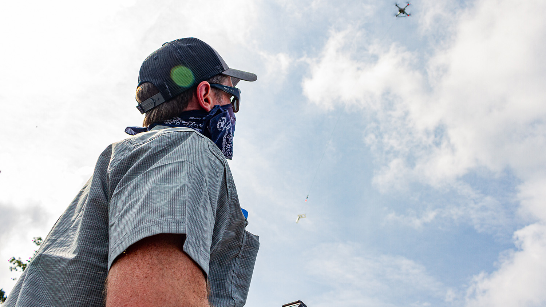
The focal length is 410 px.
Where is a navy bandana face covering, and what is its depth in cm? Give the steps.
Position in the image: (204, 125)
Endpoints: (127, 127), (234, 128)
Apparent size = sqrt((234 - 127)^2 + (128 - 127)^2) = 107 px
Physical size: about 20.5 cm
Distance from the camera = focal length * physical size / apparent size = 410 * 20.5 / 107 = 78.6 cm
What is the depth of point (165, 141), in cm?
54.6
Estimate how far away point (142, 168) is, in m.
0.521
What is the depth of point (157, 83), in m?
0.824
